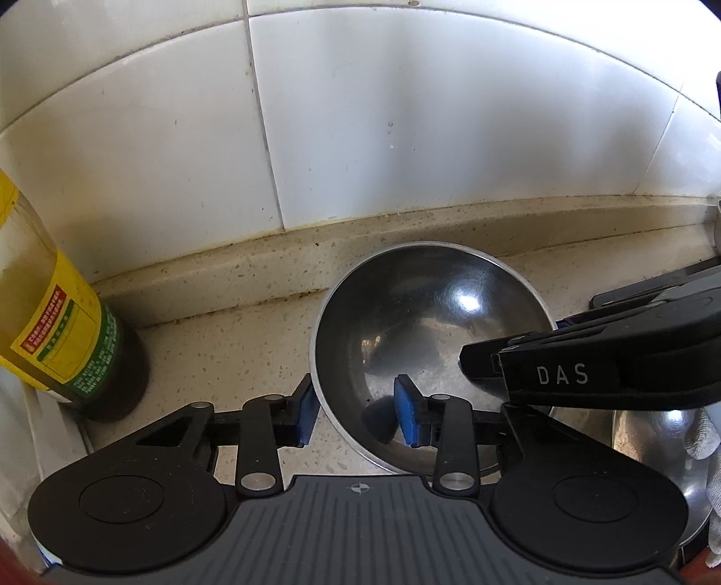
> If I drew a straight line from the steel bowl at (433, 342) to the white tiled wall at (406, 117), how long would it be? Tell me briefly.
My estimate is 11.6 cm.
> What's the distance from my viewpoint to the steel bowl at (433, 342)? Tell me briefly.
The camera is 16.6 cm from the steel bowl at (433, 342).
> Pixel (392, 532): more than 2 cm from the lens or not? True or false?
True
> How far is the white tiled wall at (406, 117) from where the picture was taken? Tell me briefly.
Close to 15.0 cm.
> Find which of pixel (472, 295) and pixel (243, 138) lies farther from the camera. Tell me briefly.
It's pixel (472, 295).
